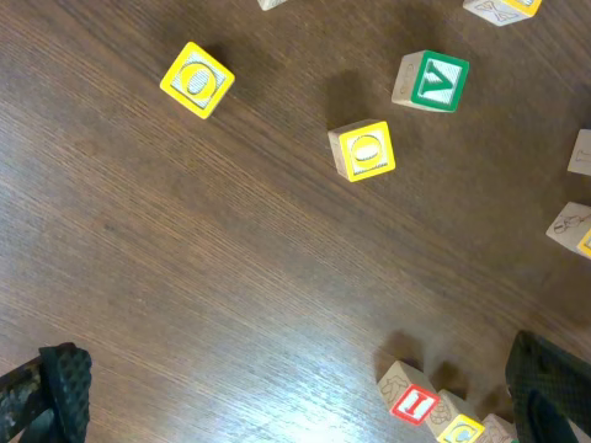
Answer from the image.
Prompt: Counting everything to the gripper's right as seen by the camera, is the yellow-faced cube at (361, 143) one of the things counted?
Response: yes

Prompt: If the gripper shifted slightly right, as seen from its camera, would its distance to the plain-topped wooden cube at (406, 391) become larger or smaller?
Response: smaller

